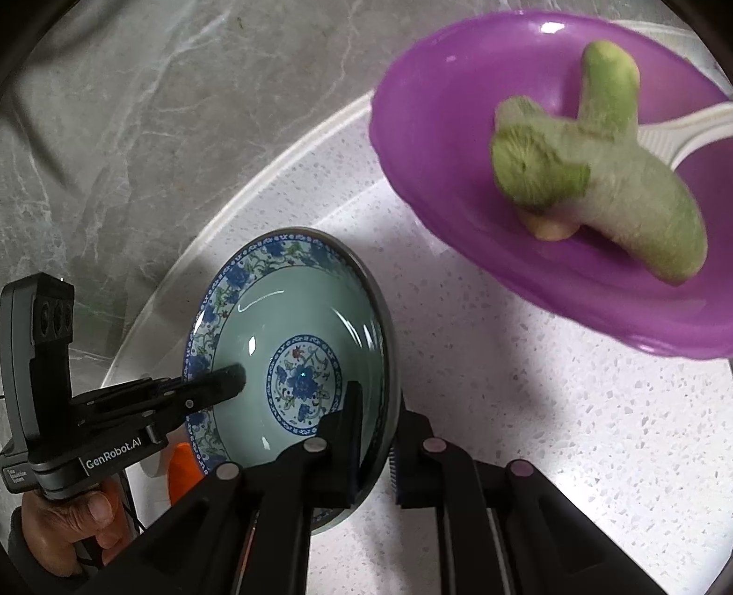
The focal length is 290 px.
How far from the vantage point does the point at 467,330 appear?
146 millimetres

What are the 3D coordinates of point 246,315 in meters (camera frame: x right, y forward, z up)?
(-0.076, 0.170, -0.010)

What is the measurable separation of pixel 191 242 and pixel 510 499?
288mm

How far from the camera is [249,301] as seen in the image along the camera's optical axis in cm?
16.8

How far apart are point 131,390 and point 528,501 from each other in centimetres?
21.0

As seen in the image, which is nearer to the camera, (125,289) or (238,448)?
(238,448)

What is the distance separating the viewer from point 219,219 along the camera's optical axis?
0.716ft

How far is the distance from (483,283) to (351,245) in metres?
0.10

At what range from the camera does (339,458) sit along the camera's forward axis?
0.07 metres

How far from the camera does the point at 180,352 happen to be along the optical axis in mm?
294

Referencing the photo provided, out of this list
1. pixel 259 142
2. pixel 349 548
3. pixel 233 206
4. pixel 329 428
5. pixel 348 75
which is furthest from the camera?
pixel 233 206

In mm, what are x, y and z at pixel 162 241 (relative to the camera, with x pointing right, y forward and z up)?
(-191, 216, 56)

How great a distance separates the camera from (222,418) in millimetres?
150

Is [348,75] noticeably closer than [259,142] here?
Yes

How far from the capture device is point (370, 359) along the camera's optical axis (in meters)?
0.13

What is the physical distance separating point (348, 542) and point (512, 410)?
0.13m

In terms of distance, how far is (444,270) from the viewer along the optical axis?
16.4cm
